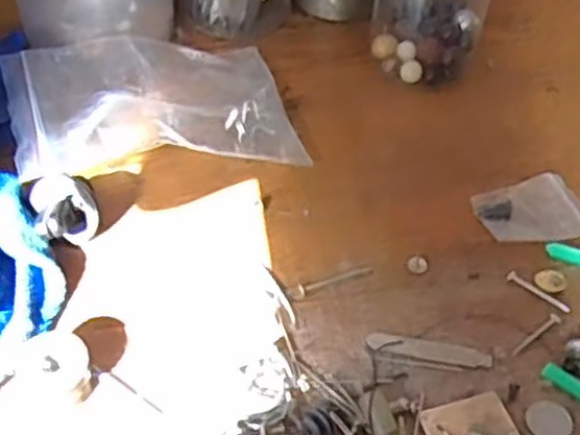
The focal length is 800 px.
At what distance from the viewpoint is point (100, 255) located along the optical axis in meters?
0.39

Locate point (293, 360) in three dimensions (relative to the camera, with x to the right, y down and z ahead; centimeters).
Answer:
(0.1, 6.2, 35.0)

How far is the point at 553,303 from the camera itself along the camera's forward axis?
1.235 ft

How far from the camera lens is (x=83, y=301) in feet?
1.20

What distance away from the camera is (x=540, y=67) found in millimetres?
500

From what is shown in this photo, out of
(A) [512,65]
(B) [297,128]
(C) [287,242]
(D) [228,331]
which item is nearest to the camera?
(D) [228,331]

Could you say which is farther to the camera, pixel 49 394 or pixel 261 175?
pixel 261 175

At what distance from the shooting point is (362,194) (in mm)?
427

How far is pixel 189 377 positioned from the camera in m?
0.34

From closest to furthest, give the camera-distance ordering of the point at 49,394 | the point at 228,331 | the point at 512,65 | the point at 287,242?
the point at 49,394 → the point at 228,331 → the point at 287,242 → the point at 512,65

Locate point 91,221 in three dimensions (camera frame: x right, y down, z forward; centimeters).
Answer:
(-9.6, 0.2, 38.4)

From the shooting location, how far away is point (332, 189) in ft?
1.40

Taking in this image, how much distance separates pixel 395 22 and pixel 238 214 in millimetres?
164

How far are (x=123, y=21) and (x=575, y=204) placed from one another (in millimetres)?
271

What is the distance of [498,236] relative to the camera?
402 millimetres

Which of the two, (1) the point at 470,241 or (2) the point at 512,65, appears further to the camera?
(2) the point at 512,65

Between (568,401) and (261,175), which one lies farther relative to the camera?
(261,175)

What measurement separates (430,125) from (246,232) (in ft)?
0.44

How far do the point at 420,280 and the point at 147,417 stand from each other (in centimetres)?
14.5

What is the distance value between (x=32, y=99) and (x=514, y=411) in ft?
0.93

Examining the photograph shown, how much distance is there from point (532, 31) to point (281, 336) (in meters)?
0.28

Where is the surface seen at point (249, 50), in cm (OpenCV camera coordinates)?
(-2.5, -10.2, 49.3)

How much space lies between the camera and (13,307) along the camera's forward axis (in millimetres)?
355
